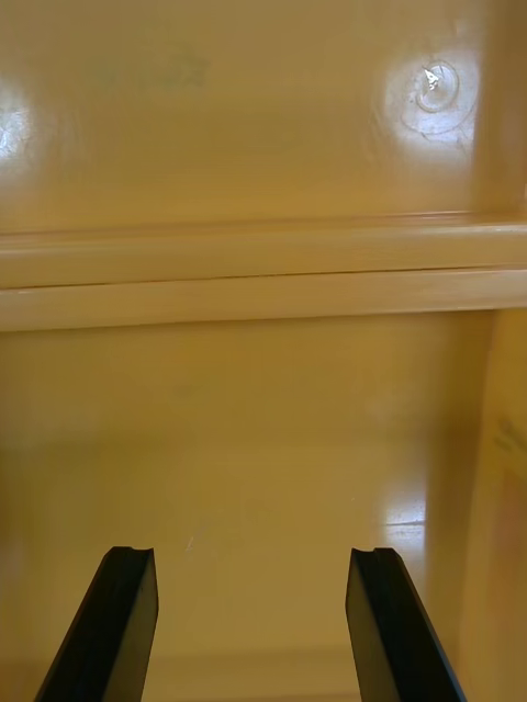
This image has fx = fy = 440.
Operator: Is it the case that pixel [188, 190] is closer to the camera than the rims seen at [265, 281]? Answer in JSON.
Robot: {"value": false}
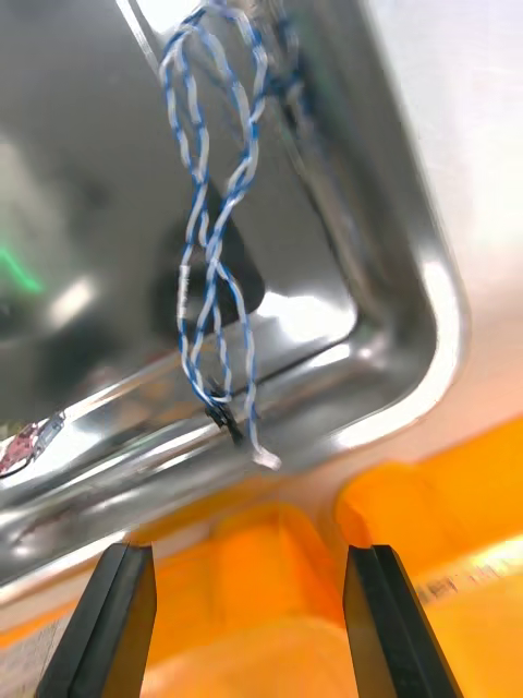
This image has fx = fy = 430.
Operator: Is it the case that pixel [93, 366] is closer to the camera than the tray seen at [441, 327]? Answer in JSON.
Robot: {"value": false}
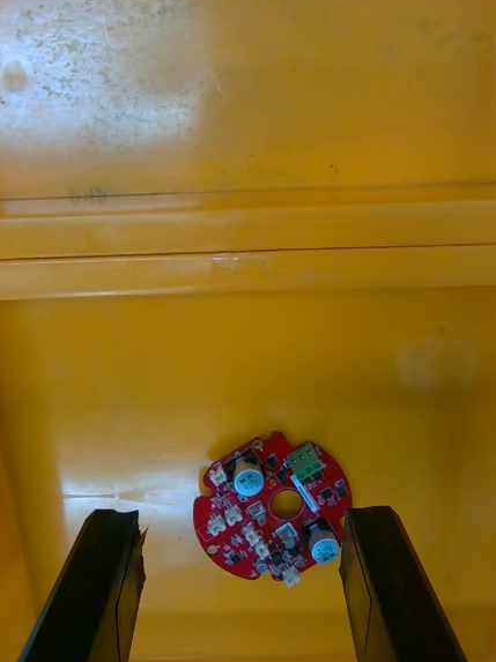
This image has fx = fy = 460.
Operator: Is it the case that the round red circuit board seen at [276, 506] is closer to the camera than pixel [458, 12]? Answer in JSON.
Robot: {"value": false}
